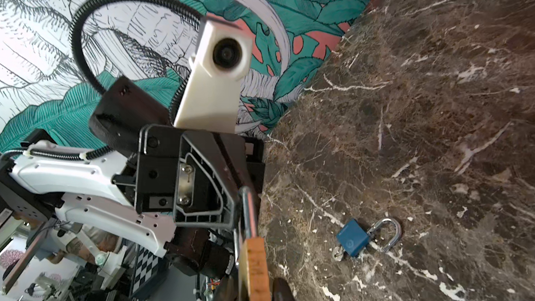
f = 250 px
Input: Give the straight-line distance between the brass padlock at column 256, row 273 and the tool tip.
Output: Approx. 0.6 inches.
